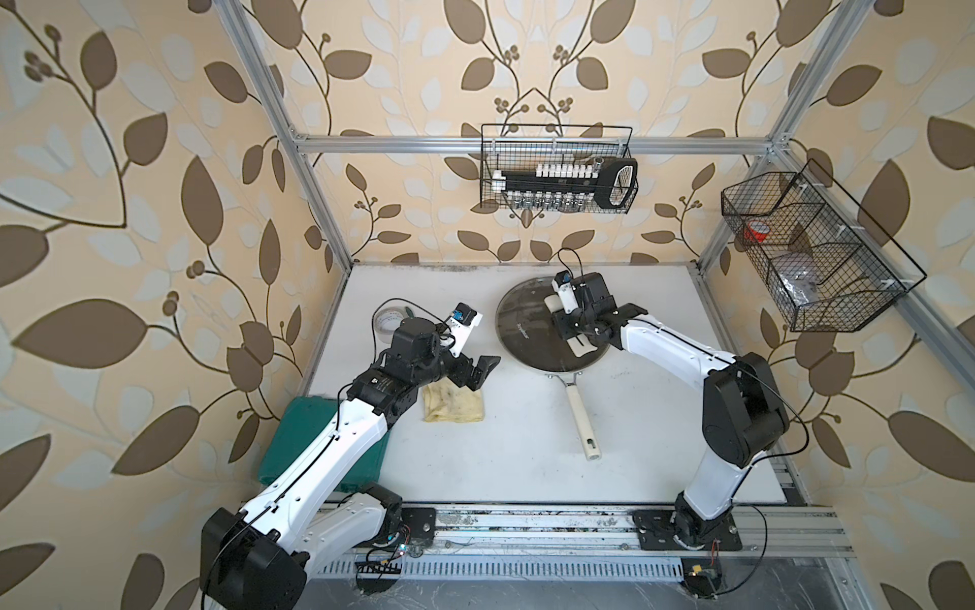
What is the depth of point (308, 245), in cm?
105.4
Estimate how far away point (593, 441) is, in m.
0.749
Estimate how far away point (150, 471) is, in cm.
58.3
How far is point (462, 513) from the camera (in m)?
0.778
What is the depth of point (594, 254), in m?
1.232
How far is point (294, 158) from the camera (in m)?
0.948
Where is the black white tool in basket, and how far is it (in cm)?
(552, 184), 84.7 cm
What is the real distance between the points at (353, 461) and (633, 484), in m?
0.611
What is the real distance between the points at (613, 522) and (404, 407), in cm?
51.7
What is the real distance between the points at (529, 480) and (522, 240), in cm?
69.3
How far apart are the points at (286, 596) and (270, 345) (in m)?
0.609
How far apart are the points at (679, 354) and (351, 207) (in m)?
0.964
